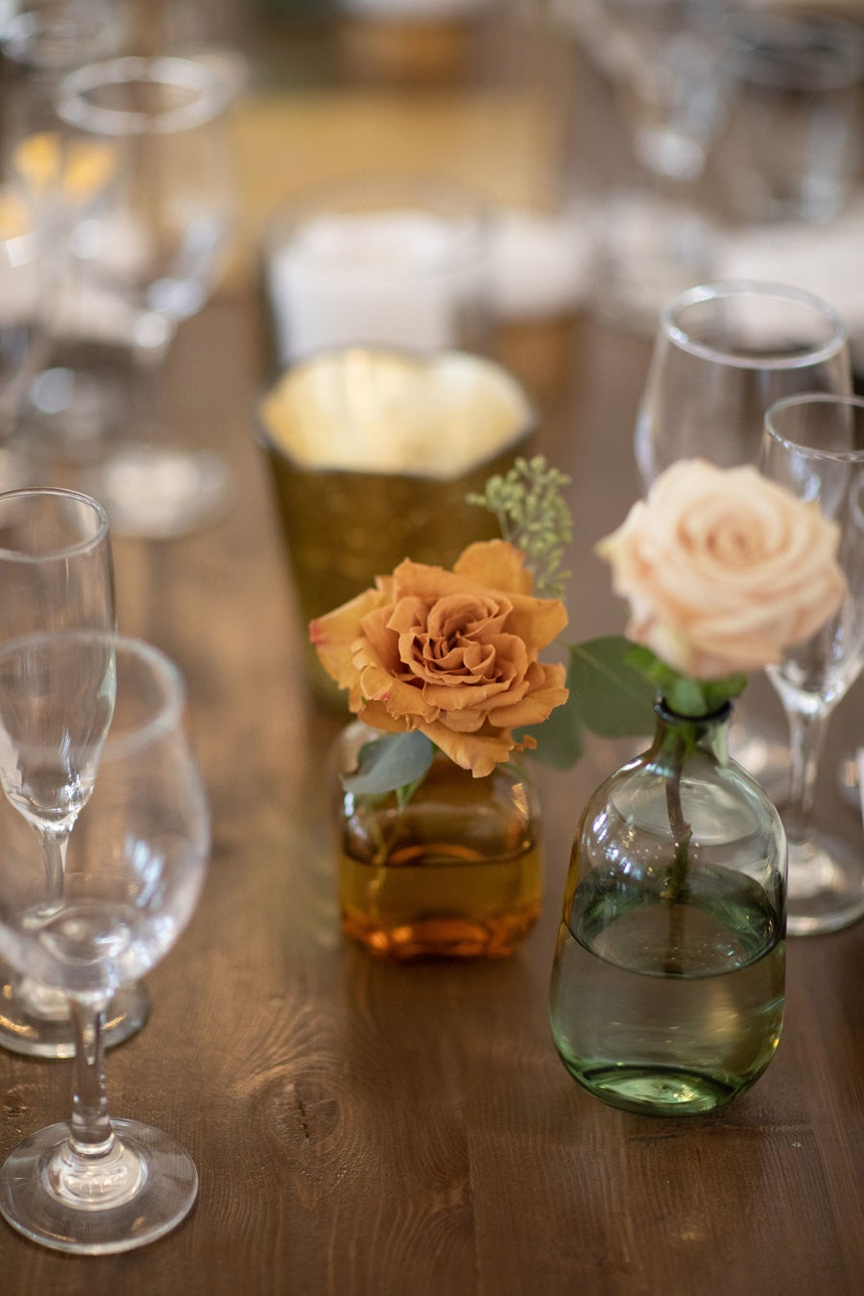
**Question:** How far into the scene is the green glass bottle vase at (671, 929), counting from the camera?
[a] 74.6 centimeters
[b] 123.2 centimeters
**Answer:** a

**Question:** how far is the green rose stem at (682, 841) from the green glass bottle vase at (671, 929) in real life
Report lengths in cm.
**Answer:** 2.9 centimeters

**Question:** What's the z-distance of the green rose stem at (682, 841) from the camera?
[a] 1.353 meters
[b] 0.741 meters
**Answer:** b

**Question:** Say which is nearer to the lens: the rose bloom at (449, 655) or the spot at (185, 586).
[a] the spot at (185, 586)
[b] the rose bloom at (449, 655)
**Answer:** b

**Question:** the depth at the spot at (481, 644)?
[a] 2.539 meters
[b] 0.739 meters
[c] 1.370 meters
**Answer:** b

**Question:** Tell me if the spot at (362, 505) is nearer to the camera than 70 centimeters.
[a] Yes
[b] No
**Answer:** b

